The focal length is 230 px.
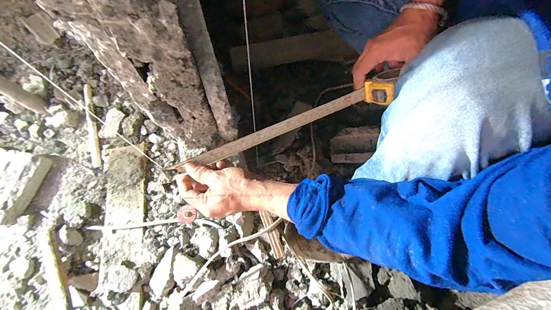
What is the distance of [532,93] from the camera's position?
0.154 m

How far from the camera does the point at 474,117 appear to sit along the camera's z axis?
0.539 ft

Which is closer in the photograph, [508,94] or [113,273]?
[508,94]

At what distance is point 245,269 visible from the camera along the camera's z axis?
0.541 m

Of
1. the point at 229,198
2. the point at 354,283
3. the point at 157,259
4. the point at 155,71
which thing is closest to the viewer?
the point at 155,71

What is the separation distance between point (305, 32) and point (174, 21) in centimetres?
64.9

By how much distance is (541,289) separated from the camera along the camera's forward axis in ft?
0.516

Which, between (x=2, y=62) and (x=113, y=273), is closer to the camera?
(x=113, y=273)

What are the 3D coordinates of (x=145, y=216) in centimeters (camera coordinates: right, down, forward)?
(-34.5, 16.4, 61.3)

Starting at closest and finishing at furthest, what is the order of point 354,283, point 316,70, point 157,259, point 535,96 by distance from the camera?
point 535,96, point 354,283, point 157,259, point 316,70

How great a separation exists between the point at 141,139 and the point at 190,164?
0.448 meters

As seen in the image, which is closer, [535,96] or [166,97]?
[535,96]

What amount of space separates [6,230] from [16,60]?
574 mm

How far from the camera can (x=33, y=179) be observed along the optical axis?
0.624m

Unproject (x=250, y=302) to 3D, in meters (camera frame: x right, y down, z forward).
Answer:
(-0.055, 0.319, 0.501)

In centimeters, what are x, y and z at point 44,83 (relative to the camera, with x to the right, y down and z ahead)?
(-73.2, -22.9, 73.5)

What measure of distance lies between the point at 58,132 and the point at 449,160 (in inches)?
37.87

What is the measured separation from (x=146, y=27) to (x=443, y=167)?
264 mm

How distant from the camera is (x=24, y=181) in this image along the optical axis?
614 millimetres

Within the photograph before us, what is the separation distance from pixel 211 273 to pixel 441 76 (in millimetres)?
530

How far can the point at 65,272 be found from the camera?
0.554 meters

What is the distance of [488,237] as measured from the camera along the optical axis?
171 millimetres

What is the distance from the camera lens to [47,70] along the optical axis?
2.400 ft
